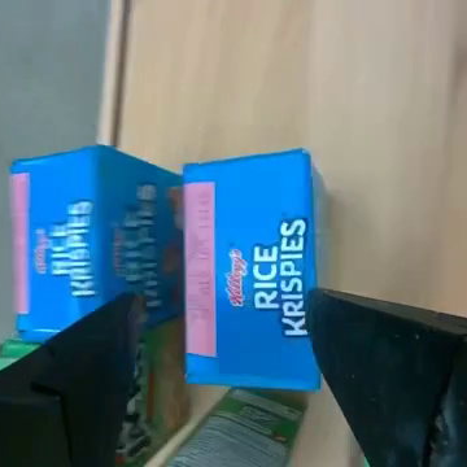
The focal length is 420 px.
The gap from the gripper tips to the box at <97, 238> is around 6.3 cm.
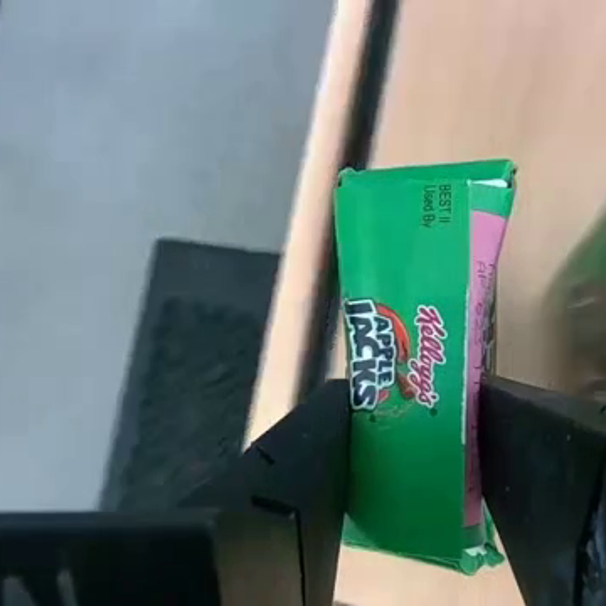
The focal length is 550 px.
The gap from the gripper tips to the green cereal box at <421, 212> is around 3.8 cm.
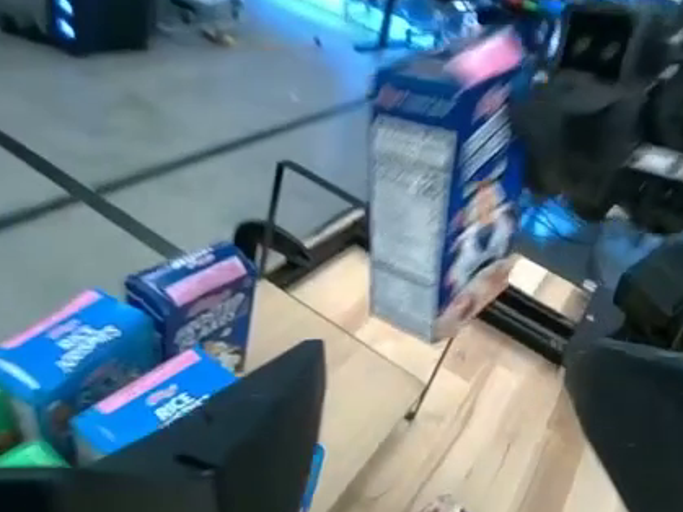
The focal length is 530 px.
The gap from the gripper tips to the green box at <35, 454> is around 19.7 cm.
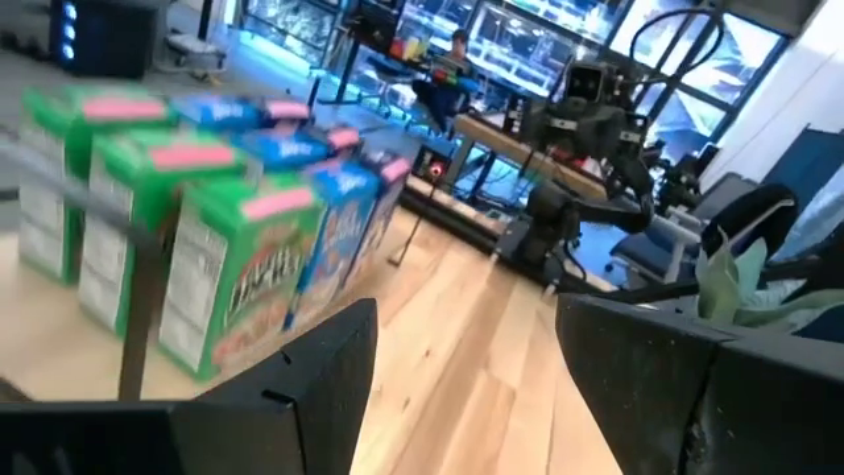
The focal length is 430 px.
The gap from the gripper tips to the green box at <71, 112> is around 26.8 cm.
